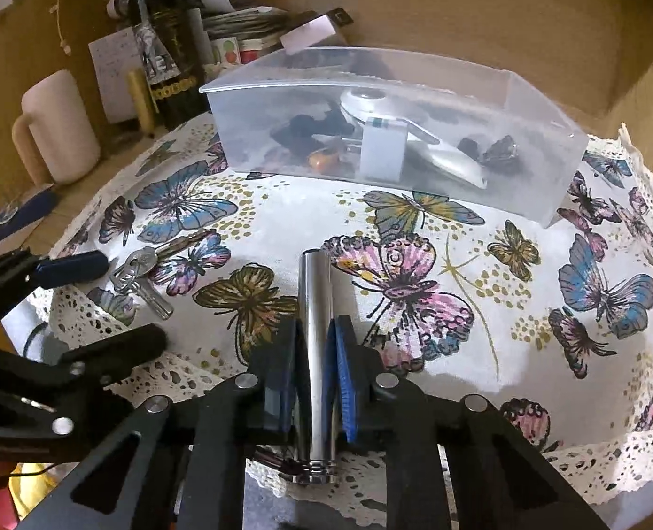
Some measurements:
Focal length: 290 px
In this picture, how far from the camera is the butterfly cloth at pixel (413, 226) in centimeters? Leave out the unit.

16.3

In this picture, how far from the camera is the shiny metal tube at pixel (315, 320) in centimeters? Leave out the unit.

11.3

In this picture, how far from the camera is the point at (537, 308) in centimeters? Leave out the unit.

12.5

In this picture, how far from the camera is the point at (440, 73) in centimeters? Leave out the unit.

23.3

In this picture, how far from the camera is the point at (311, 154) in centimeters? Leave out the unit.

18.4

In this picture, how far from the camera is the point at (319, 192) in centimeters? Leave out the unit.

18.8

